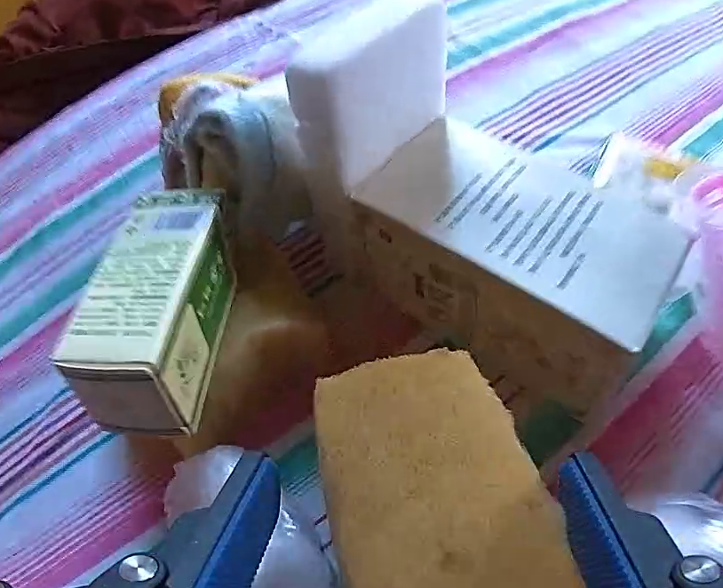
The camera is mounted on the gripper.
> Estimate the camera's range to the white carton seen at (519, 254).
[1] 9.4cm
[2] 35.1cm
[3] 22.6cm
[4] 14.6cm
4
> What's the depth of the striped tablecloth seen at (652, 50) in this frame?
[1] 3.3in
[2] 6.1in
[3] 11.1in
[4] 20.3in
3
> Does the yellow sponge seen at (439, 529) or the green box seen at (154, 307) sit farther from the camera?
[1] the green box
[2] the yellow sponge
1
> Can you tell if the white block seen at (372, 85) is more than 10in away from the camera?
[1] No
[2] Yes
1
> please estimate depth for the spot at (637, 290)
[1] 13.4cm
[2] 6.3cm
1
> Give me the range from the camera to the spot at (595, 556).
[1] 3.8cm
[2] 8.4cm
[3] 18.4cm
2
